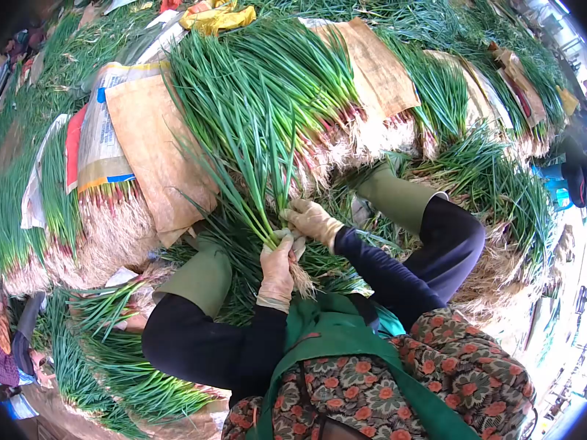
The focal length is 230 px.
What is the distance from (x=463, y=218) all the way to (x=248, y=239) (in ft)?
1.892

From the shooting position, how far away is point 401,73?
598mm

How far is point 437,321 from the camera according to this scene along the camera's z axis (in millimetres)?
234

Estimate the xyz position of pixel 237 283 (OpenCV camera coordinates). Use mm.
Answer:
(-162, 184, 620)

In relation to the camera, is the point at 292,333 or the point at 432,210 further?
the point at 432,210

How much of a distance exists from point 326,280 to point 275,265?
25.2cm

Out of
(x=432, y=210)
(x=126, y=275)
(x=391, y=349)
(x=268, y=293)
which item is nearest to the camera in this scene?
(x=391, y=349)

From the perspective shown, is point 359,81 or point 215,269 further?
point 359,81

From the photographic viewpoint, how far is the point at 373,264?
14.56 inches

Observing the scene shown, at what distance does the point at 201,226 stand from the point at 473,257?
0.705 metres

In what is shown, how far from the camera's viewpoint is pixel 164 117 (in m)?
0.528

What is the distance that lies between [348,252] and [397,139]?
0.505 m

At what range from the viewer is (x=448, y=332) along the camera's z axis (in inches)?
8.24

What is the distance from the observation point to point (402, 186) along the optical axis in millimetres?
605

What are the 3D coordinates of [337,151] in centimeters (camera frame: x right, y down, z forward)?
(12.0, -18.9, 59.3)

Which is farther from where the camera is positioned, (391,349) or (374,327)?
(374,327)

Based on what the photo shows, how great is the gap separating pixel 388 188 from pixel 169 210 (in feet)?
2.031

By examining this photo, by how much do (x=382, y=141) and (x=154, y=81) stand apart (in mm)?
754

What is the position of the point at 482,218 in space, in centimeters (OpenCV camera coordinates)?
(57.4, -0.4, 50.8)

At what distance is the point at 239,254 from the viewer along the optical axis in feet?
2.086

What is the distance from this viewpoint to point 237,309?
0.606m

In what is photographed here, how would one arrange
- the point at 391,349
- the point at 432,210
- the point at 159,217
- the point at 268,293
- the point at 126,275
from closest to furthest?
1. the point at 391,349
2. the point at 268,293
3. the point at 432,210
4. the point at 159,217
5. the point at 126,275

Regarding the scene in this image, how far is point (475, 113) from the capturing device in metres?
0.748
